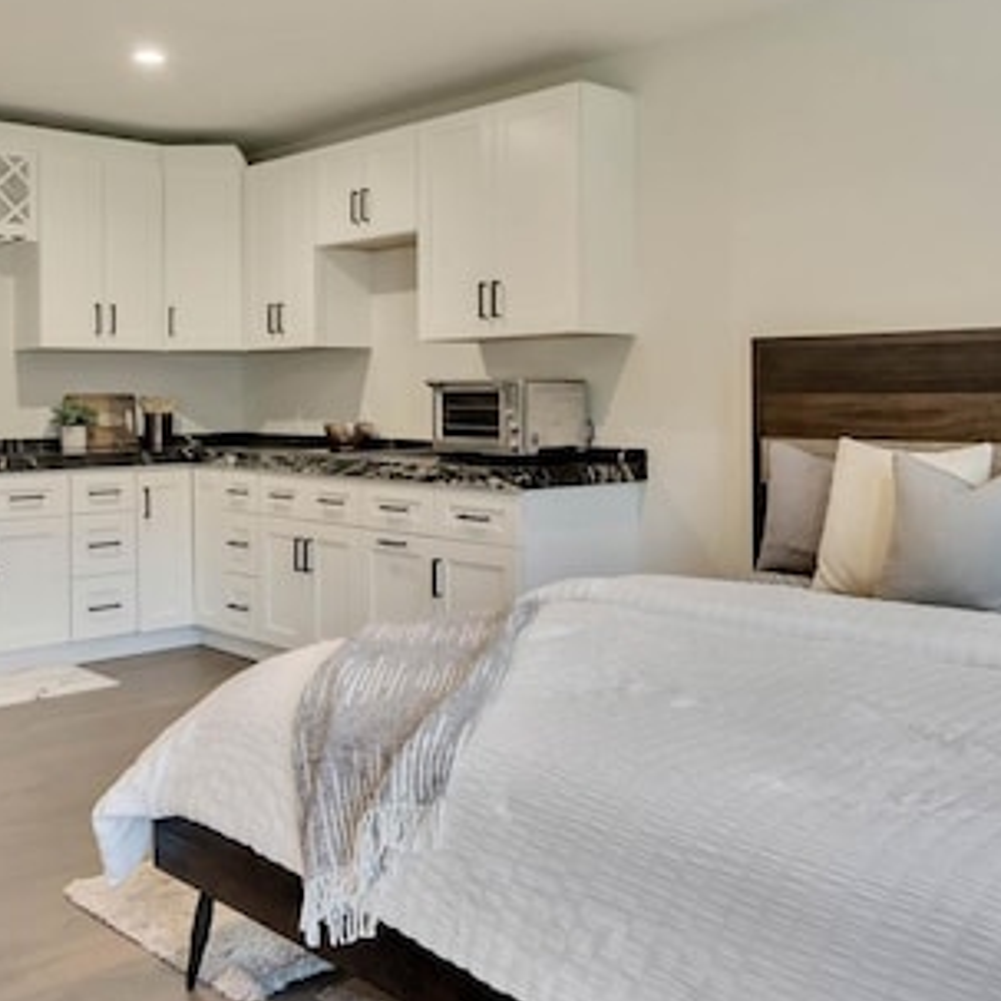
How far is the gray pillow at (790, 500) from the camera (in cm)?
376.4
